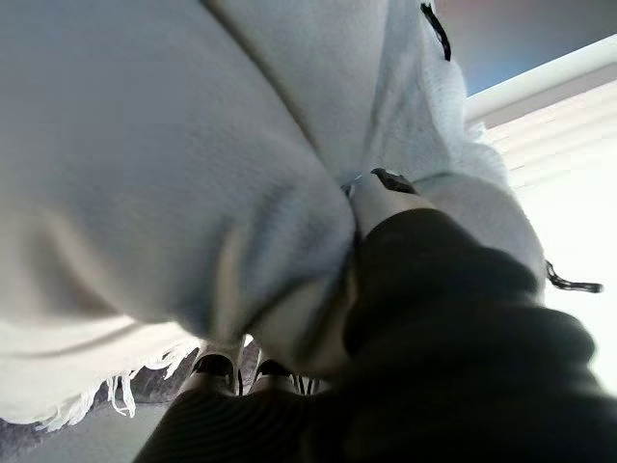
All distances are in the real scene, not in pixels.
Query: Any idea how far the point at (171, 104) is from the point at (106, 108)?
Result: Best guess: 1.3 centimetres.
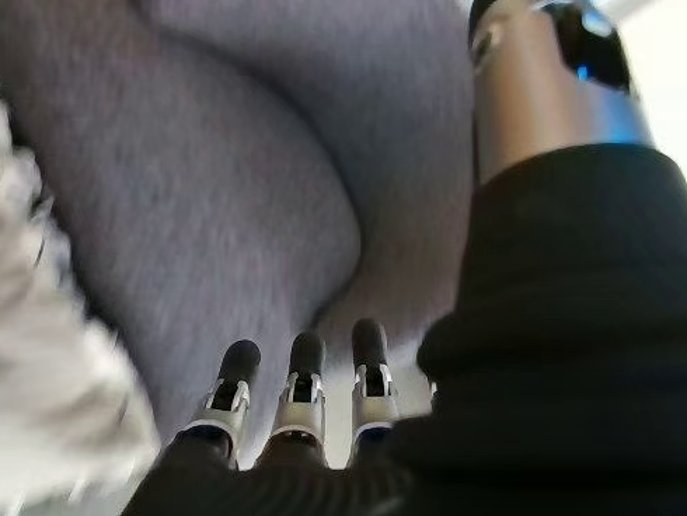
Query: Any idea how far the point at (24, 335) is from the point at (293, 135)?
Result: Best guess: 55.8 centimetres.
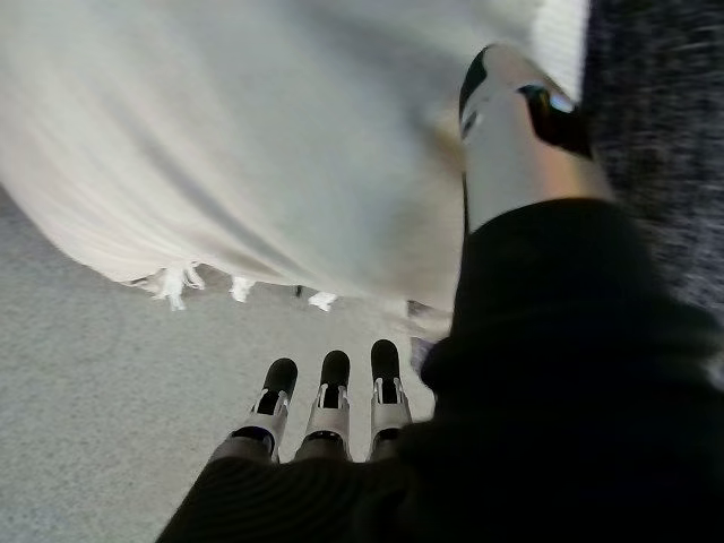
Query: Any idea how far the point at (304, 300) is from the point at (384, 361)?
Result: Best guess: 31.9 centimetres.
